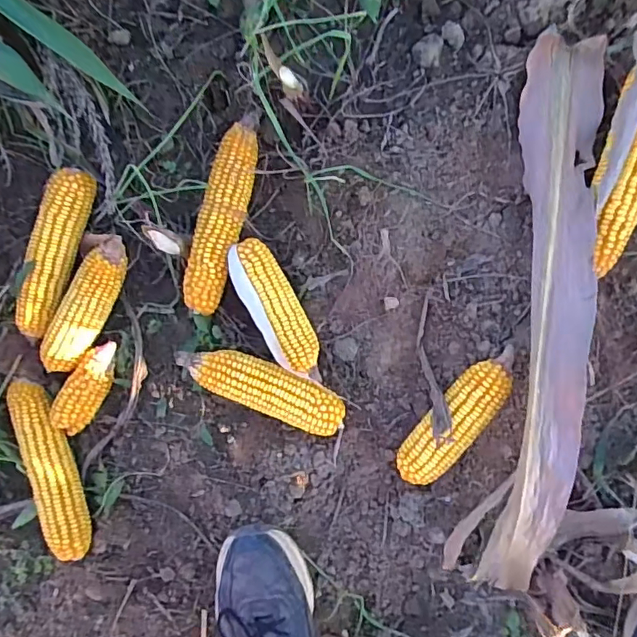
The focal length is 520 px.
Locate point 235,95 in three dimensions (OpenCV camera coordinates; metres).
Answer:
(-0.095, -0.255, 0.590)

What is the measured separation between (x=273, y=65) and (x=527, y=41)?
0.258m

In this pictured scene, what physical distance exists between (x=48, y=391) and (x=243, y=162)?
1.167 ft

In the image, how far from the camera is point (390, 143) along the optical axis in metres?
0.558

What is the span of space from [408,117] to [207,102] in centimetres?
23.5

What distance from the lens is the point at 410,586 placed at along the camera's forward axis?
596 mm

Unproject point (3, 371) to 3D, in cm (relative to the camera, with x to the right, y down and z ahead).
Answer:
(-37.7, 6.4, 61.9)

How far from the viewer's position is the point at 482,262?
21.59 inches

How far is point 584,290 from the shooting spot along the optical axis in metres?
0.483

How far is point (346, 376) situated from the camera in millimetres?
580

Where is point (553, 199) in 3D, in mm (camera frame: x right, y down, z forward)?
(231, -117, 508)

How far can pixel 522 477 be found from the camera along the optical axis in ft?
1.600

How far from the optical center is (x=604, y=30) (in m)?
0.515

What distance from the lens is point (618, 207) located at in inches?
19.08

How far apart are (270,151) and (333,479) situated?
376 mm

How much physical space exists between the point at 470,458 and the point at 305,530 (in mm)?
206

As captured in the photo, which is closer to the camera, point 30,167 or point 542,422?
point 542,422

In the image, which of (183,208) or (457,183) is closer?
(457,183)

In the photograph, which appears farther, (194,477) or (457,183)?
(194,477)

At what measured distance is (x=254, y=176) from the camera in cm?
58.2

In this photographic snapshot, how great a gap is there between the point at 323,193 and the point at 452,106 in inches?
6.25

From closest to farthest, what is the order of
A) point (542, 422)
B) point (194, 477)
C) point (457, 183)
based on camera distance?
point (542, 422) < point (457, 183) < point (194, 477)

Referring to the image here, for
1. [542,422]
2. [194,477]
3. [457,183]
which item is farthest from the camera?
[194,477]
